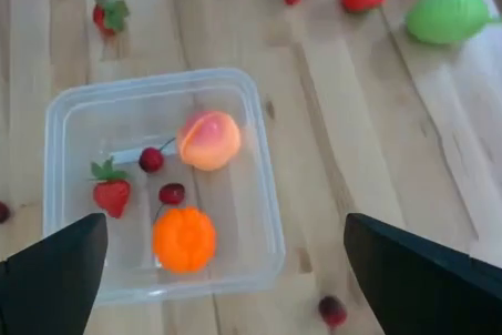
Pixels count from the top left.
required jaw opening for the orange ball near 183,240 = 49 mm.
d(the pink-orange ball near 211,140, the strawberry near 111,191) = 97 mm.
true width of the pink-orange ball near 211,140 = 53 mm.
